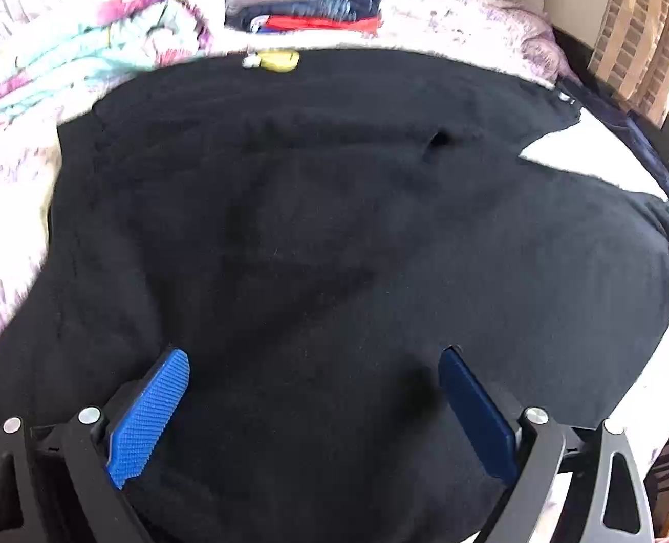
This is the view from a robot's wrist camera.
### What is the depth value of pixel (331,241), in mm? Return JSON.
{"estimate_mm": 159}

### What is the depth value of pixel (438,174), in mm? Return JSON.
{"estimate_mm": 212}

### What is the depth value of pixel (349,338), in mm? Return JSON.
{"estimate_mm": 136}

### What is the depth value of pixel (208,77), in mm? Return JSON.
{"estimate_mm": 224}

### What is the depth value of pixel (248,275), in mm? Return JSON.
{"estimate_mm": 141}

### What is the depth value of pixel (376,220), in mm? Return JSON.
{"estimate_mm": 176}

